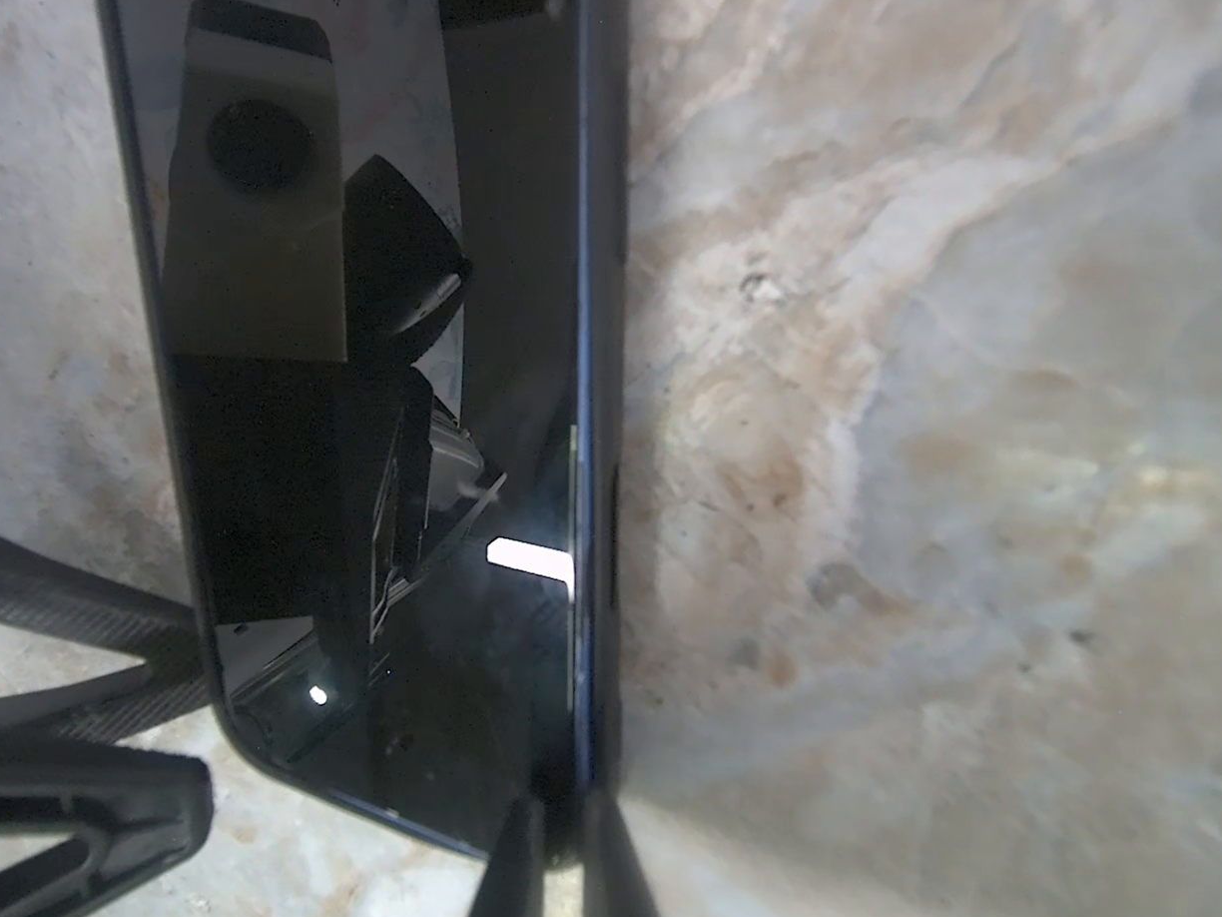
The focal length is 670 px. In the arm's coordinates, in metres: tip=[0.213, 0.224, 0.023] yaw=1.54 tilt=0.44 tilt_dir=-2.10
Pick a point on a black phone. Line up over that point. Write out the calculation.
Black phone: pixel (363, 16)
Where the gripper would land: (587, 772)
Offset right in the image: about -0.026 m
Offset up in the image: about 0.099 m
Image right, in the arm's axes = (cos(yaw), sin(yaw)) = (cos(1.54), sin(1.54)) = (0.031, 1.000)
Image up, in the arm's axes = (-sin(yaw), cos(yaw)) = (-1.000, 0.031)
Move = offset right * image right + offset up * image up = -0.026 * (0.031, 1.000) + 0.099 * (-1.000, 0.031) = (-0.100, -0.023) m
New position = tip + move = (0.213, 0.224) + (-0.100, -0.023) = (0.113, 0.201) m
Distance to move = sqrt((-0.100)^2 + (-0.023)^2) = 0.103 m
Lined up before moving (within 0.02 m)? 0.103 >= 0.02, so no
